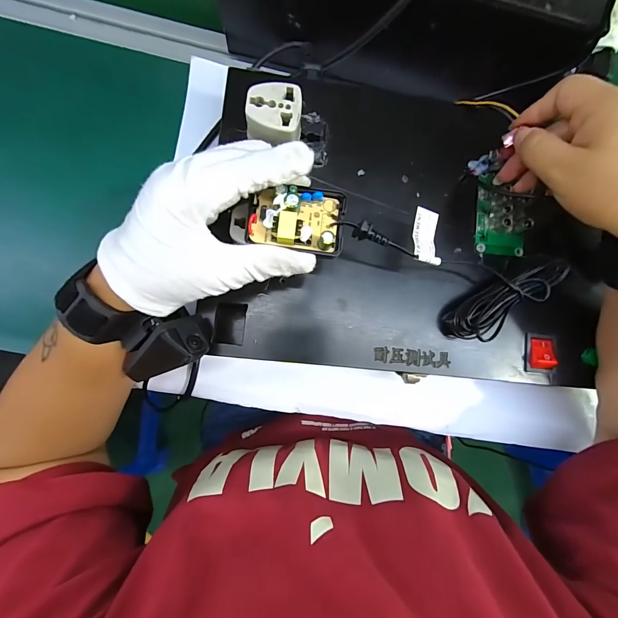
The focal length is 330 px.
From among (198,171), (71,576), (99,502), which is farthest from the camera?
(99,502)

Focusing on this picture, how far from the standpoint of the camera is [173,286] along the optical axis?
0.189 metres

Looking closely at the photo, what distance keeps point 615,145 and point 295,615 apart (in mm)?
304

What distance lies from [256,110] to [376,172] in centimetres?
10.3

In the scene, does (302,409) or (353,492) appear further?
(302,409)

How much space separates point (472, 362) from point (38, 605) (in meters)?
0.301

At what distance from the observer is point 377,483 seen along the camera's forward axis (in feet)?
0.832

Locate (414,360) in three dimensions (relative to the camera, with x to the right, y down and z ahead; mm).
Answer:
(82, 40, 255)

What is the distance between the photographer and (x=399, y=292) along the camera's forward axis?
0.259m

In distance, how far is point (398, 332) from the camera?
0.835ft

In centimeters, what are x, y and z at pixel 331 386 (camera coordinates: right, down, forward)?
(2.1, 7.1, 30.5)

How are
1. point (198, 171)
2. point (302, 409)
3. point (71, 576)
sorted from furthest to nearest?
point (302, 409) > point (71, 576) > point (198, 171)

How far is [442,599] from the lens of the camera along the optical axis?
0.177 meters

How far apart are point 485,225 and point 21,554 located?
0.380 m

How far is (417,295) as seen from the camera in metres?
0.259

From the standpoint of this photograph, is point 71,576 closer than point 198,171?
No

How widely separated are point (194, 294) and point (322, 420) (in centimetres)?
22.4

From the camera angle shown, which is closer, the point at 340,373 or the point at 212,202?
the point at 212,202

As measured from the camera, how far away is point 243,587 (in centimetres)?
18.5

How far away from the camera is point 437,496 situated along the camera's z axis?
0.240 meters

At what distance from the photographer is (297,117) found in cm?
22.6

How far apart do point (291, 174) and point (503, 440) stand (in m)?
0.307

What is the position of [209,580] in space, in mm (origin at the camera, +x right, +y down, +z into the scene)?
(-56, 153, 189)
